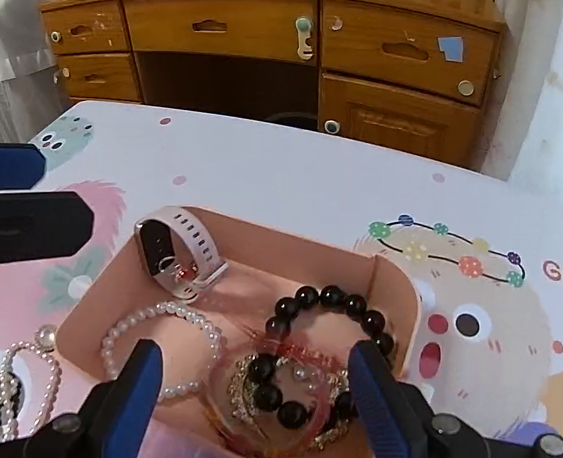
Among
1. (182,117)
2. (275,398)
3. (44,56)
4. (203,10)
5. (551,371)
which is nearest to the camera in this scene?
(275,398)

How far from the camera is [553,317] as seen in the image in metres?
0.231

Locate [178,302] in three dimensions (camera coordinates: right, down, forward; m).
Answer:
(-0.067, 0.048, 0.247)

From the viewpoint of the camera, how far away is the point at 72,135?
40.8 cm

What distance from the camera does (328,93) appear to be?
0.776 metres

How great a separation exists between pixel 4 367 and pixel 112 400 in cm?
20.4

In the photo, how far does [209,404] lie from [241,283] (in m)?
0.086

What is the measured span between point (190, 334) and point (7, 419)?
142 mm

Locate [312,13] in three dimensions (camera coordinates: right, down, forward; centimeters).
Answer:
(6.5, -40.9, 66.0)

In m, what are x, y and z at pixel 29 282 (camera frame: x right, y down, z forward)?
(-0.200, 0.041, 0.261)

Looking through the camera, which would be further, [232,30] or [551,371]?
[232,30]

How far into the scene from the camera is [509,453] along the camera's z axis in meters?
0.067

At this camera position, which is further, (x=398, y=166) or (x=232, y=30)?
(x=232, y=30)

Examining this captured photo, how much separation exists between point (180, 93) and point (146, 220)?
3.218ft

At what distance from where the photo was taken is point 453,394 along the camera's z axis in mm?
201

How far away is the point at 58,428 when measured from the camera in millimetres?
66

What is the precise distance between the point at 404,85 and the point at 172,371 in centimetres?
68.0

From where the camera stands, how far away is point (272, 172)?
1.121ft

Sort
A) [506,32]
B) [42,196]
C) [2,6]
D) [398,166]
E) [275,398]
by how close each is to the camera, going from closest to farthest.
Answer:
[42,196] → [275,398] → [398,166] → [506,32] → [2,6]

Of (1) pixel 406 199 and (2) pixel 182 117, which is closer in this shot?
(1) pixel 406 199

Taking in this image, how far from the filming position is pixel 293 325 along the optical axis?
0.769 ft

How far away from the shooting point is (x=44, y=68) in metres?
1.032

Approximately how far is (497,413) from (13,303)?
1.146 ft
